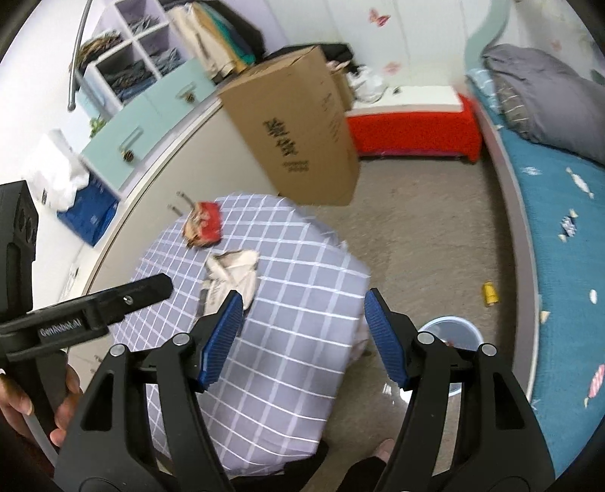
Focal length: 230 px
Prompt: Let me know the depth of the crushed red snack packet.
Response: 0.436 metres

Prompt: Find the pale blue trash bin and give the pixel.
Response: (452, 333)

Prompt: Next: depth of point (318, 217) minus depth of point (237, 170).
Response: 0.200 metres

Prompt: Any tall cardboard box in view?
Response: yes

